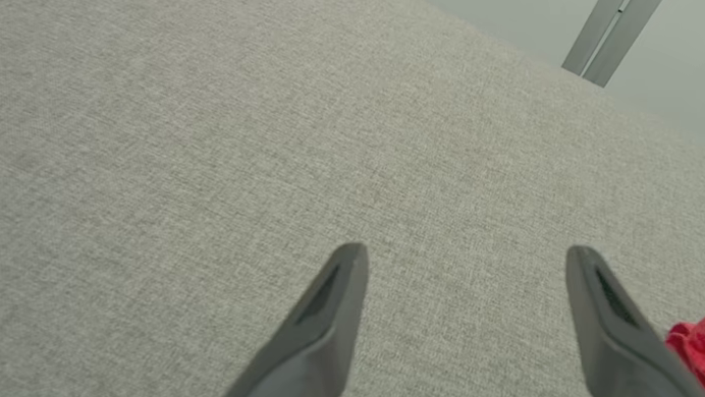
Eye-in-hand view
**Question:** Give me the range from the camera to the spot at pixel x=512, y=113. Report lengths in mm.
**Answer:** Somewhere near 305 mm.

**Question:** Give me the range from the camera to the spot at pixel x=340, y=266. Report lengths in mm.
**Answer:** Somewhere near 98 mm.

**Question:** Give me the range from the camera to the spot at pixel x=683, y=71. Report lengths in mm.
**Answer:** Somewhere near 652 mm.

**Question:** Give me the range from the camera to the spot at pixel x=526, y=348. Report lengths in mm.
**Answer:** Somewhere near 181 mm.

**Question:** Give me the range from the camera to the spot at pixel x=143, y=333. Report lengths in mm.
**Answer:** Somewhere near 166 mm.

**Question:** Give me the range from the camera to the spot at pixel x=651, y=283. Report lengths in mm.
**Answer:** Somewhere near 218 mm.

